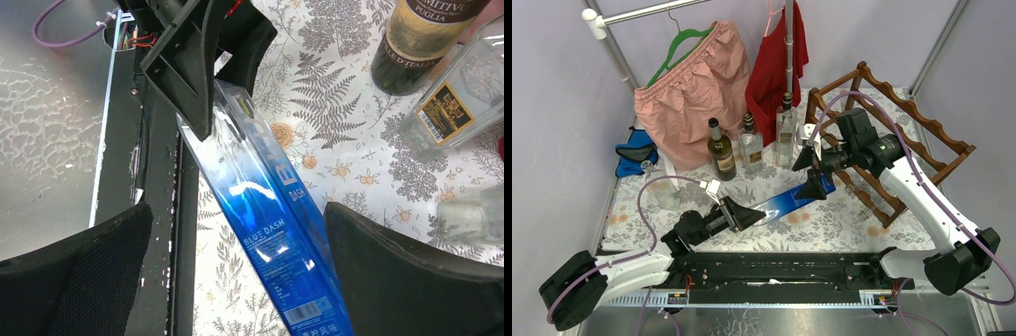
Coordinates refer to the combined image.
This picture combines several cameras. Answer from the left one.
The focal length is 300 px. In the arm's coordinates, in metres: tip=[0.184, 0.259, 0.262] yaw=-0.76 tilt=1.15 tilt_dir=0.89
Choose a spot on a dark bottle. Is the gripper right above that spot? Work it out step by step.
Dark bottle: pixel (417, 42)
Where the gripper would land: (260, 226)
Offset right in the image ≈ 0.160 m
Offset up in the image ≈ 0.190 m
Image right, in the arm's axes = (cos(yaw), sin(yaw)) = (cos(-0.76), sin(-0.76)) = (0.725, -0.689)
Image up, in the arm's axes = (-sin(yaw), cos(yaw)) = (0.689, 0.725)
Move = offset right * image right + offset up * image up = 0.160 * (0.725, -0.689) + 0.190 * (0.689, 0.725) = (0.247, 0.028) m
Goal = tip + move = (0.184, 0.259) + (0.247, 0.028) = (0.431, 0.287) m
Distance to move = sqrt(0.247^2 + 0.028^2) = 0.249 m
Lined up (within 0.02 m)? 0.249 >= 0.02, so no
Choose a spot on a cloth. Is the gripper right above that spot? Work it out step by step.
Cloth: pixel (361, 140)
Where the gripper would land: (260, 226)
Offset right in the image ≈ 0.121 m
Offset up in the image ≈ 0.128 m
Image right, in the arm's axes = (cos(yaw), sin(yaw)) = (cos(-0.76), sin(-0.76)) = (0.725, -0.689)
Image up, in the arm's axes = (-sin(yaw), cos(yaw)) = (0.689, 0.725)
Move = offset right * image right + offset up * image up = 0.121 * (0.725, -0.689) + 0.128 * (0.689, 0.725) = (0.176, 0.009) m
Goal = tip + move = (0.184, 0.259) + (0.176, 0.009) = (0.360, 0.268) m
Distance to move = sqrt(0.176^2 + 0.009^2) = 0.176 m
Lined up (within 0.02 m)? 0.176 >= 0.02, so no
